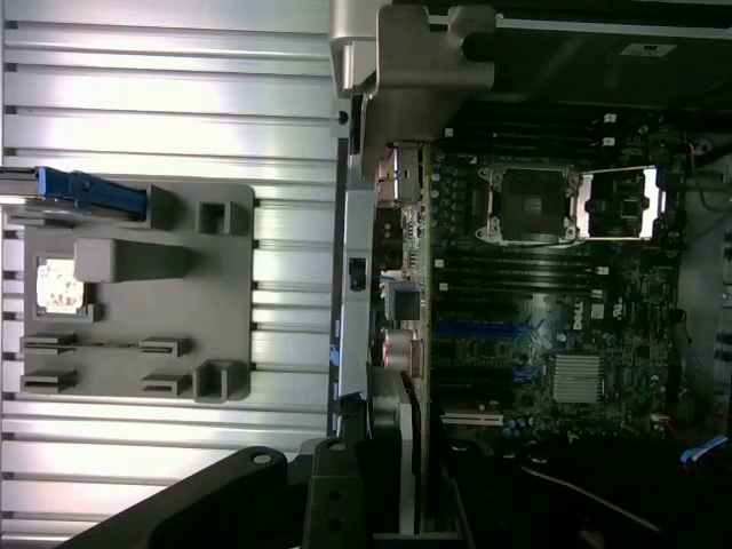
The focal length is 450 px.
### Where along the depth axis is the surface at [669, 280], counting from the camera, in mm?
417 millimetres

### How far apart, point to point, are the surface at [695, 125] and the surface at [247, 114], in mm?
426 millimetres

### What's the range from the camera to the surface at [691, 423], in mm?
419 millimetres

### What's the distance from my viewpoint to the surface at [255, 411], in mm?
442 millimetres

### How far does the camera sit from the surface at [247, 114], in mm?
429 millimetres

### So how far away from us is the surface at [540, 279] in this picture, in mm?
415 millimetres

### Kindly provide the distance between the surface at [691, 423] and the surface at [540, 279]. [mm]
199 millimetres

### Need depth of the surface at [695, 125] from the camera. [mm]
422 millimetres

